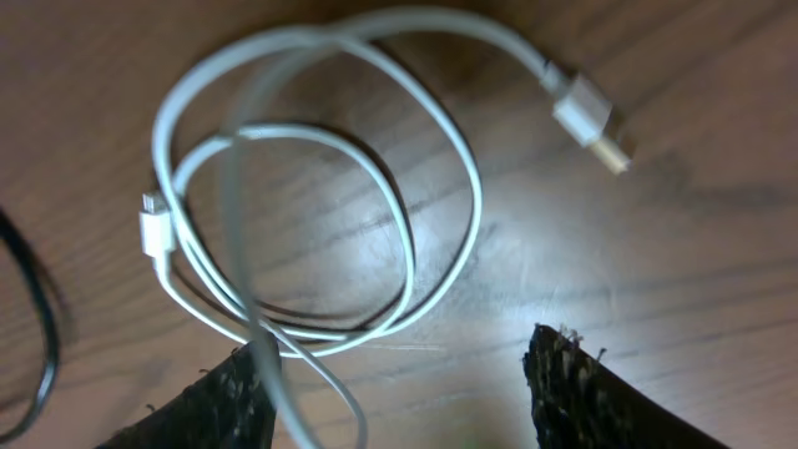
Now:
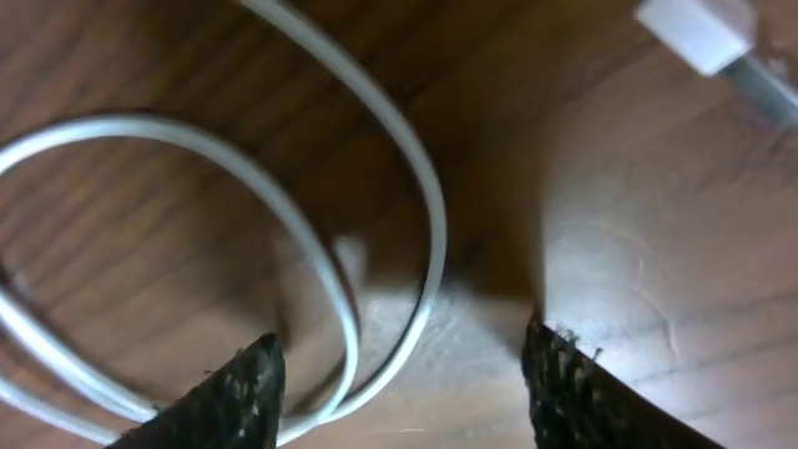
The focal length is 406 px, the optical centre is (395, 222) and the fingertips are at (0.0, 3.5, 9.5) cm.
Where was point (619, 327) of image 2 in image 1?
[580, 291]
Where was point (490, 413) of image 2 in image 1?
[489, 342]
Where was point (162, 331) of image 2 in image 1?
[282, 263]
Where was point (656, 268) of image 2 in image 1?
[606, 255]
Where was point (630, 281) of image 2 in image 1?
[590, 260]
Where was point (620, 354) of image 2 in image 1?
[579, 309]
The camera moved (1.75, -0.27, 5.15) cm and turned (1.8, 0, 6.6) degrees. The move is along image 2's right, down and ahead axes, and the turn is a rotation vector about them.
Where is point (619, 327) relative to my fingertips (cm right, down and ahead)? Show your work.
Match in image 1: (580, 291)
Lens distortion: small
Corrected for the turn = (580, 291) rotated by (-1.8, 0, -6.6) degrees = (588, 282)
Disparity in y = 282 - 327 = -45 px
Pixels from centre = 282 - 222 = 60 px
Depth = (focal length * move down - pixels from centre * move ahead) / disparity = (406 * (-0.27) - 60 * 5.15) / (-45) = (-109.62 - 309) / (-45) = -418.62 / (-45) = 9.3 cm
Right of the camera = (x - centre x) * depth / focal length = (619 - 395) * 9.3 / 406 = 5.1 cm
Down from the camera = (y - centre y) * depth / focal length = (327 - 222) * 9.3 / 406 = 2.4 cm
From the fingertips = (right, down, depth) - fingertips = (5.1, 2.4, 9.3) - (0.0, 3.5, 9.5) = (5.1, -1.1, -0.2) cm
Would closing now pinch that exact spot? no
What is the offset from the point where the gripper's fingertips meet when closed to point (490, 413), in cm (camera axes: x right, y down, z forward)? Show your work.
Match in image 1: (489, 342)
Lens distortion: small
Corrected for the turn = (489, 342) rotated by (-1.8, 0, -6.6) degrees = (504, 344)
Disparity in y = 344 - 413 = -69 px
Pixels from centre = 344 - 222 = 122 px
Depth = (focal length * move down - pixels from centre * move ahead) / disparity = (406 * (-0.27) - 122 * 5.15) / (-69) = (-109.62 - 628.3) / (-69) = -737.92 / (-69) = 10.7 cm
Right of the camera = (x - centre x) * depth / focal length = (490 - 395) * 10.7 / 406 = 2.5 cm
Down from the camera = (y - centre y) * depth / focal length = (413 - 222) * 10.7 / 406 = 5.0 cm
From the fingertips = (right, down, depth) - fingertips = (2.5, 5.0, 10.7) - (0.0, 3.5, 9.5) = (2.5, 1.5, 1.2) cm
Would closing now pinch that exact spot? no
